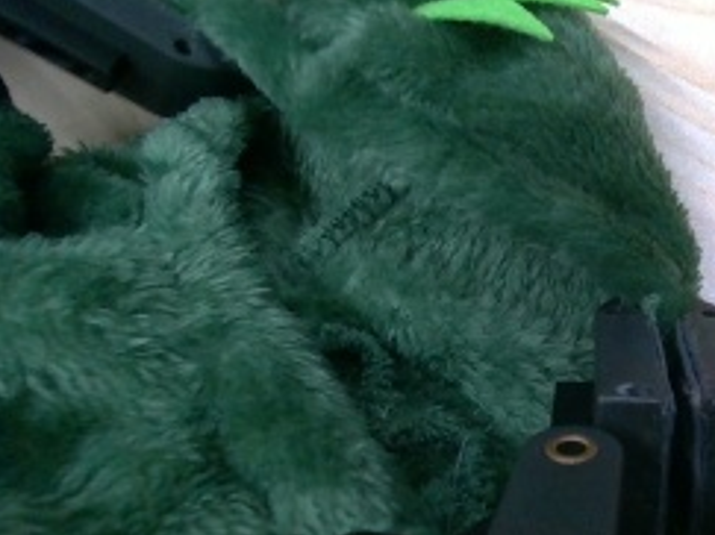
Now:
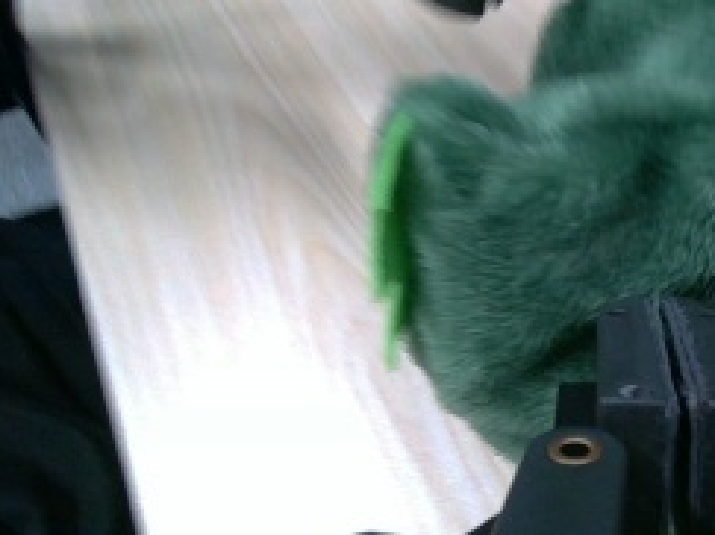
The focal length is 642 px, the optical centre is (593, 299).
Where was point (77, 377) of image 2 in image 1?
out of view
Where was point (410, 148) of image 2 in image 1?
moved
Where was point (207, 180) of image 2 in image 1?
out of view
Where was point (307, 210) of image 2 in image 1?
out of view
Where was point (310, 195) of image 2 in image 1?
out of view
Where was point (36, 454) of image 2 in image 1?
out of view
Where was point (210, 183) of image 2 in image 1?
out of view
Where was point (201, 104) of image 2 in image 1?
out of view
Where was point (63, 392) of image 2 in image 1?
out of view
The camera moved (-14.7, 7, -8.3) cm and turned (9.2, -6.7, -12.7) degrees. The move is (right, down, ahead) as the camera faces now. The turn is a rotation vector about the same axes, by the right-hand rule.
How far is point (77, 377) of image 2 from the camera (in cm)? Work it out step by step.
Same point in image 1: out of view, so can't triangulate
Depth ≈ 28.8 cm
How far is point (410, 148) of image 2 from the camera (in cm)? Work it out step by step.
Same point in image 1: it moved, so can't triangulate
Depth ≈ 9.9 cm
